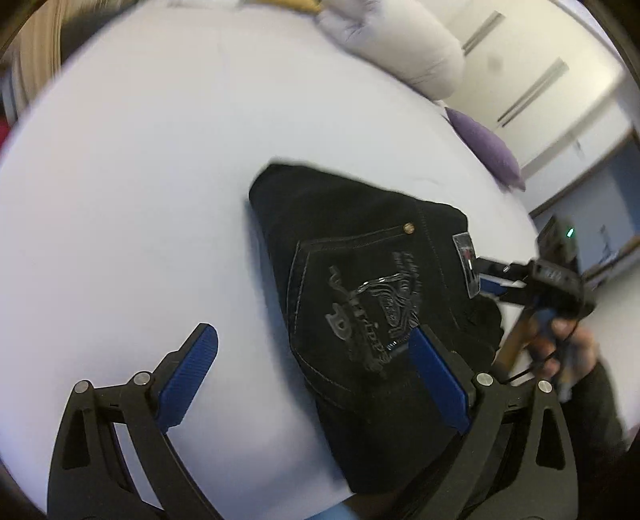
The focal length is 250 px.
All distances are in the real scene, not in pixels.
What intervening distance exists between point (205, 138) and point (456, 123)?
1.077 metres

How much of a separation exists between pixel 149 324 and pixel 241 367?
0.075m

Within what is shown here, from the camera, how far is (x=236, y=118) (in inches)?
11.16

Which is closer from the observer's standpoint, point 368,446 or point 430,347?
point 430,347

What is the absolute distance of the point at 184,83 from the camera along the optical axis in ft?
0.928

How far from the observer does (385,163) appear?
38.0cm

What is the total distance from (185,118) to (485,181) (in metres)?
0.917

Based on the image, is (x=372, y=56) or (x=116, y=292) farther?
(x=372, y=56)

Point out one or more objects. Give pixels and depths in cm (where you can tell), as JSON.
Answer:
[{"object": "brass rivet", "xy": [409, 228]}, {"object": "white bolster pillow", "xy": [400, 52]}, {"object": "white bed sheet", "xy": [140, 180], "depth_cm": 18.6}, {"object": "grey embroidered logo", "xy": [372, 316]}, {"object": "black jeans", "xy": [360, 288]}, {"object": "purple cushion", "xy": [488, 148], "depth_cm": 73.4}]

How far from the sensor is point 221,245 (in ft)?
0.646

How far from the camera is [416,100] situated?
0.807m

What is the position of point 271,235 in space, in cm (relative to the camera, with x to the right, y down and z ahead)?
(-3.3, -2.1, 18.7)

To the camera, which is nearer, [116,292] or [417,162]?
[116,292]

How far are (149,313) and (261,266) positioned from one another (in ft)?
0.329

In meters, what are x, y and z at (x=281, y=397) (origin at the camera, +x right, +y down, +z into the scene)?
(-0.025, 0.102, 0.165)

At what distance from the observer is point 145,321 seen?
0.143 meters

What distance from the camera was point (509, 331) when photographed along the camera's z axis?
0.367 metres

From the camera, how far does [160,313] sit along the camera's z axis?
5.95 inches
